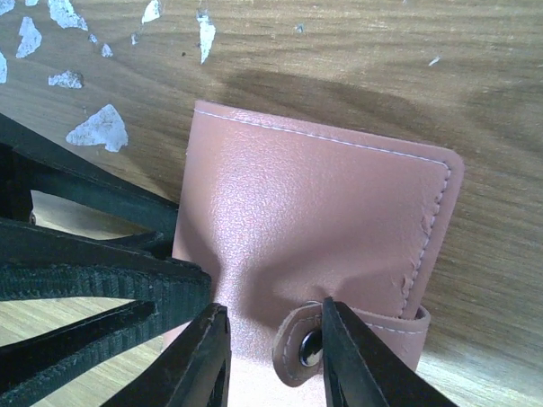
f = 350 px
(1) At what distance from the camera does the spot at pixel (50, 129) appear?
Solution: Looks like 153 millimeters.
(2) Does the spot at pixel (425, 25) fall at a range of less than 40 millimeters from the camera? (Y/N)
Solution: N
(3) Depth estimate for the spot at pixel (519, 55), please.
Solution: Somewhere near 84 millimeters.
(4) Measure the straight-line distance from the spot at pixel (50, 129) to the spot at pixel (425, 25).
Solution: It's about 151 millimeters.
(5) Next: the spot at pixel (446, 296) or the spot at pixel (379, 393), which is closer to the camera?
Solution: The spot at pixel (379, 393) is in front.
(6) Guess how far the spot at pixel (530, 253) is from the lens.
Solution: Approximately 91 millimeters.
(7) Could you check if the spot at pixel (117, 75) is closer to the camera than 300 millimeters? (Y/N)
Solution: Y
